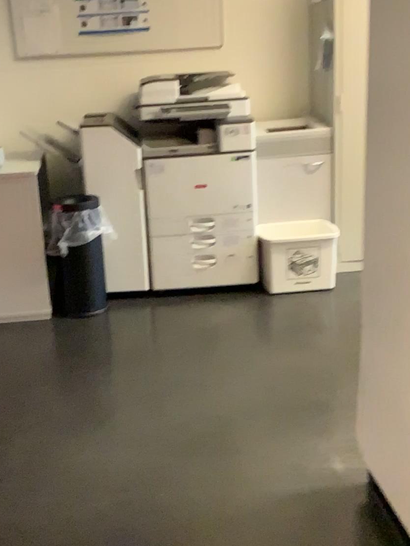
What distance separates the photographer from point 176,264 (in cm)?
419

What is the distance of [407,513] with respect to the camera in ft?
6.88

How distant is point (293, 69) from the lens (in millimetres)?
4669

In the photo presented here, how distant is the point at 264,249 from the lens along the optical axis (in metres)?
4.16

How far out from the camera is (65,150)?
4.52 metres

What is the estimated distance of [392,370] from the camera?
211 centimetres

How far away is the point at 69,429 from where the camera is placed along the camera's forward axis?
113 inches

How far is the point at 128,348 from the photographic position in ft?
11.7

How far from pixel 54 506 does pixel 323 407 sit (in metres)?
1.09

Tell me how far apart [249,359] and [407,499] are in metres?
1.38

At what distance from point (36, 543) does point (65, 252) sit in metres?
1.87

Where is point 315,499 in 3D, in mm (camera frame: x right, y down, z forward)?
(333, 684, 2399)

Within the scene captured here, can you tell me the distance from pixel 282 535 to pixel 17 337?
1.94 metres

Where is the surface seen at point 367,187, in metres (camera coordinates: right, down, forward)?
(0.41, -0.22, 2.03)

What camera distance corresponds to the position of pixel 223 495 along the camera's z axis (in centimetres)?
243

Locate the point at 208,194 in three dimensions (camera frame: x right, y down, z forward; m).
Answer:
(0.02, -0.41, 4.09)
